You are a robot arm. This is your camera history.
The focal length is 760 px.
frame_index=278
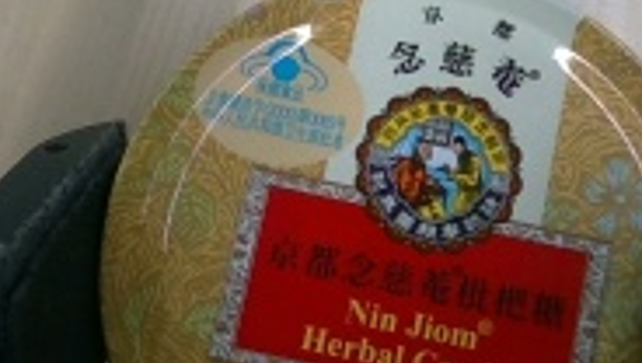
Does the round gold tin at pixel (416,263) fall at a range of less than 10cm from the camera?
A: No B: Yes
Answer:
B
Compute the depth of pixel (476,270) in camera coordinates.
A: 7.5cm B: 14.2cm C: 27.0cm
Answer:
A
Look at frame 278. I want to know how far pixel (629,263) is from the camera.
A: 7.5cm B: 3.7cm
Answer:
A
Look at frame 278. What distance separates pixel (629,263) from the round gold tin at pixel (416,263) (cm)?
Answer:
2.1cm
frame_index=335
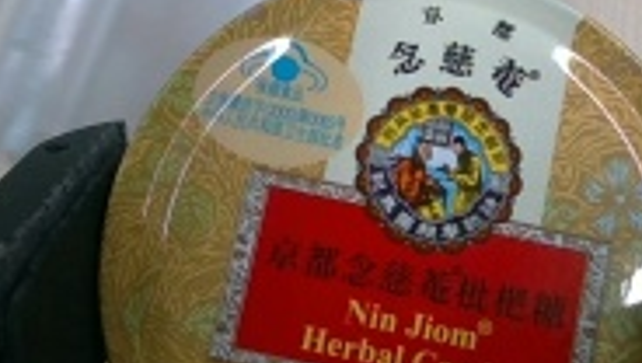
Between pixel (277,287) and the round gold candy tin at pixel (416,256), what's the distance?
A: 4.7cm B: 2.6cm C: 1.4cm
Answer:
C
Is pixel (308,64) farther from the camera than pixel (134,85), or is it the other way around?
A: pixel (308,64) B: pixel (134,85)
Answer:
B
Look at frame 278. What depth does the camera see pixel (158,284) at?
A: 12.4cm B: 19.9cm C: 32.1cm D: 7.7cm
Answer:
D
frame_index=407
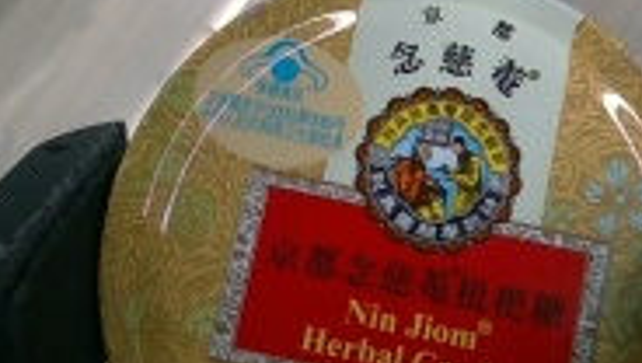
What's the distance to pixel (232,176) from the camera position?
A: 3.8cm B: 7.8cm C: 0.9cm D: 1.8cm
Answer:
B
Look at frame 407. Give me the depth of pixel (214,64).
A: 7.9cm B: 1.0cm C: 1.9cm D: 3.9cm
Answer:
A
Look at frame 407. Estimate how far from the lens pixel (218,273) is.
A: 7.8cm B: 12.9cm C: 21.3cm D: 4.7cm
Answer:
A
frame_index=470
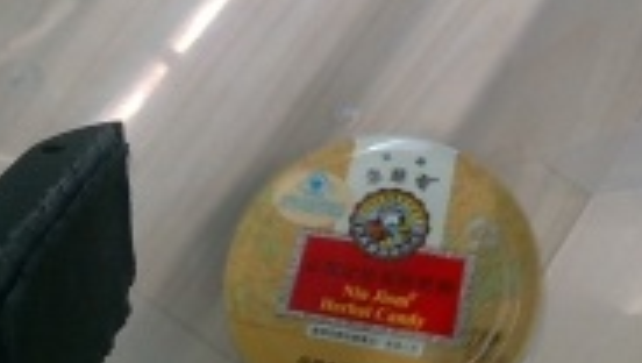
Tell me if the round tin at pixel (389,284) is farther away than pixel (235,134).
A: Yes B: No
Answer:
B
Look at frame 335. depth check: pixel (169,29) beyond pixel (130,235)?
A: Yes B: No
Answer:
A
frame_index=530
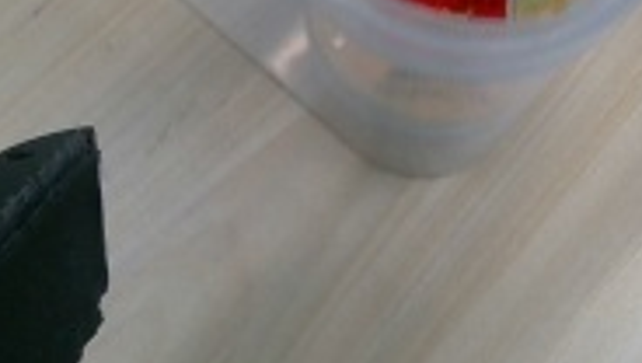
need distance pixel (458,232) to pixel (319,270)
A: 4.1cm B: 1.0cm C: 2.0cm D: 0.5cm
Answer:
A
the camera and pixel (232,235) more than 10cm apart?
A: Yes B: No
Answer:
A
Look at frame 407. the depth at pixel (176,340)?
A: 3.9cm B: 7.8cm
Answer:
B
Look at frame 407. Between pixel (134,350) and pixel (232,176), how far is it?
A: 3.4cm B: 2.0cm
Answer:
B
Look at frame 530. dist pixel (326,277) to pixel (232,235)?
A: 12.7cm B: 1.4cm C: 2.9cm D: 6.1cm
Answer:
C
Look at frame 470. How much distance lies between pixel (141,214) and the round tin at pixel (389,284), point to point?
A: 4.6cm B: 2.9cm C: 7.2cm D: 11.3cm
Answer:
C
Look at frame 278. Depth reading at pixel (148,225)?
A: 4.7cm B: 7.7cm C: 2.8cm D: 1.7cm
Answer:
B
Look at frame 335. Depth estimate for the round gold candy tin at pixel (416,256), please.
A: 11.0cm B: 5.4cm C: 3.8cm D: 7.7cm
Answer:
D
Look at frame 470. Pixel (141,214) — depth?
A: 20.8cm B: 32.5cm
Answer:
A
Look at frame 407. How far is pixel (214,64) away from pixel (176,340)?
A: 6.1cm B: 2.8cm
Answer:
B
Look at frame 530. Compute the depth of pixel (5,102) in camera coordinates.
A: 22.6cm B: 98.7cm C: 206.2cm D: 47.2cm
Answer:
A
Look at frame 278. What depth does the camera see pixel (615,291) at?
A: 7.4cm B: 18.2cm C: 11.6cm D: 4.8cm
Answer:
A
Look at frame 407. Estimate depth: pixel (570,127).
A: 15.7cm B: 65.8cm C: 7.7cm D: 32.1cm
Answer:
C
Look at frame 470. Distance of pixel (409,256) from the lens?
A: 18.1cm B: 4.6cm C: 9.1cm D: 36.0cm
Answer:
A
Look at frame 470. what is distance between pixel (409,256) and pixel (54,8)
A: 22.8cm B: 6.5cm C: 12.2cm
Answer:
C
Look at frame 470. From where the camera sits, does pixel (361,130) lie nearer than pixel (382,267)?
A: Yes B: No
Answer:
B
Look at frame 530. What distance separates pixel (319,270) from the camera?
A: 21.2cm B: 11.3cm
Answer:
A
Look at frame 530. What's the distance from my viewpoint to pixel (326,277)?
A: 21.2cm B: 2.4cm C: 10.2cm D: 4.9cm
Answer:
A
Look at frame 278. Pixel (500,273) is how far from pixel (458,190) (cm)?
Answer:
0.9cm
